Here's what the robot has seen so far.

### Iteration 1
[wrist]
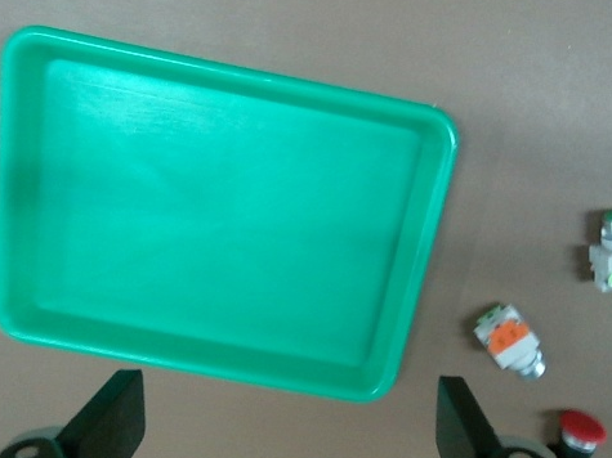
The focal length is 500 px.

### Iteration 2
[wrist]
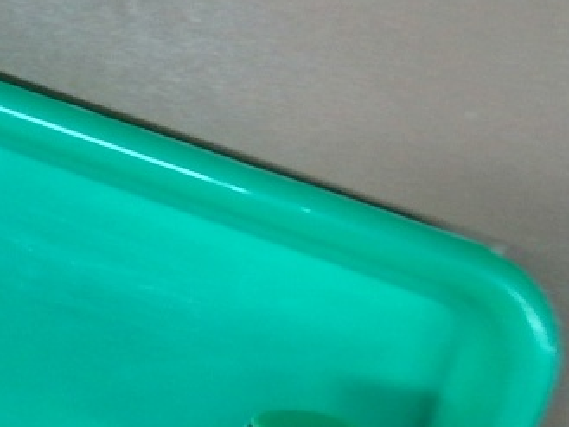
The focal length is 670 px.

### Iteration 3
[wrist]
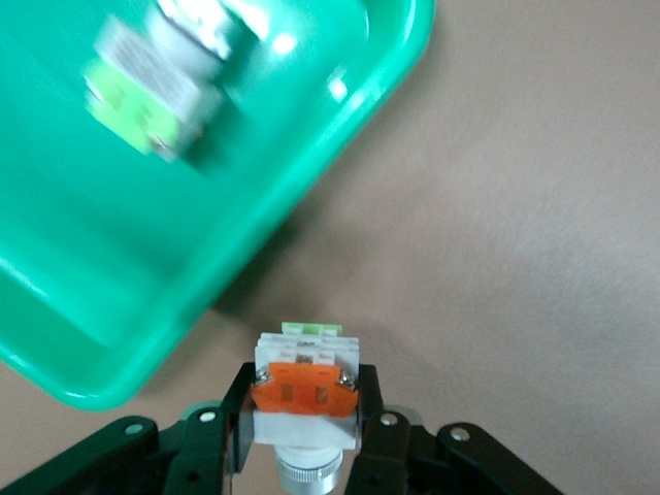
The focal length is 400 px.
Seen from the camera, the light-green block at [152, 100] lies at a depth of 145 millimetres.
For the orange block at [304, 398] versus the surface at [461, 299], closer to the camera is the orange block at [304, 398].
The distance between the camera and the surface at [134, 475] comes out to 103 millimetres.
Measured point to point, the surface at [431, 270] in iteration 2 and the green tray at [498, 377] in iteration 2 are 34 millimetres apart.
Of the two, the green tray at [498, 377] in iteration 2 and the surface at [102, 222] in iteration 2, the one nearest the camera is the green tray at [498, 377] in iteration 2.
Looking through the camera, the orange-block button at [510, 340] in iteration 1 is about 408 millimetres away.
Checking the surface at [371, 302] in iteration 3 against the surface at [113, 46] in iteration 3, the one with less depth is the surface at [113, 46] in iteration 3.
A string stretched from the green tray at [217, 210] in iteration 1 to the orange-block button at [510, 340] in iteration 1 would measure 264 millimetres.
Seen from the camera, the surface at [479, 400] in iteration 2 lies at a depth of 169 millimetres.
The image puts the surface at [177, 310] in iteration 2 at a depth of 199 millimetres.
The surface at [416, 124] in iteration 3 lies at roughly 168 millimetres from the camera.
